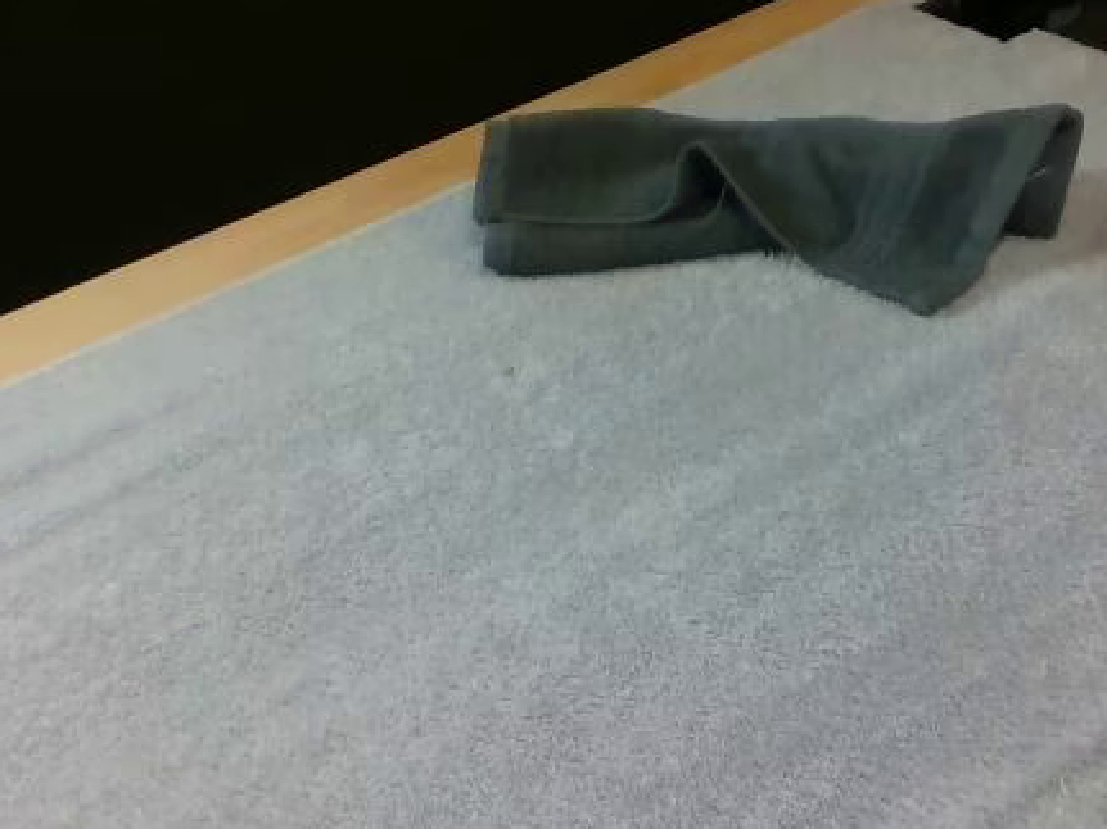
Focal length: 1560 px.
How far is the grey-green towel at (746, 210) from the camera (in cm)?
65.9
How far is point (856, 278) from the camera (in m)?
0.627
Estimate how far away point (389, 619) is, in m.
0.498
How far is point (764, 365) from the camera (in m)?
0.587
